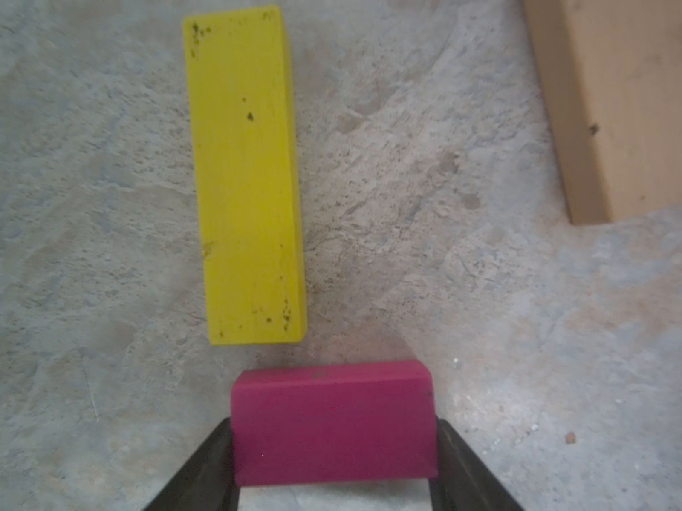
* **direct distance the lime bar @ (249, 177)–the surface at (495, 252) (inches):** 3.0
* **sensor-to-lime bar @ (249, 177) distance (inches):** 3.2
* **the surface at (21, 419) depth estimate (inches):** 4.0
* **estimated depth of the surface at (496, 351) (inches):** 3.5
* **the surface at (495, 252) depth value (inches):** 3.5
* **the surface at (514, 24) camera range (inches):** 3.3
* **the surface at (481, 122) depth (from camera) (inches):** 3.4
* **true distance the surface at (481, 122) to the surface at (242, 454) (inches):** 4.5
